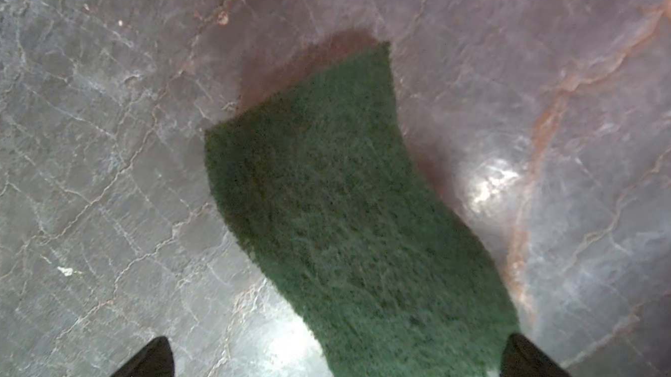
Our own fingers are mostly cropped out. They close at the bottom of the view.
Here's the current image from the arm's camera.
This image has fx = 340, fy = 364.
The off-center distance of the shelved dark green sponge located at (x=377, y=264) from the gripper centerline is 1.4cm right.
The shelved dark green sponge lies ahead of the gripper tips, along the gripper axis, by 2.5cm.
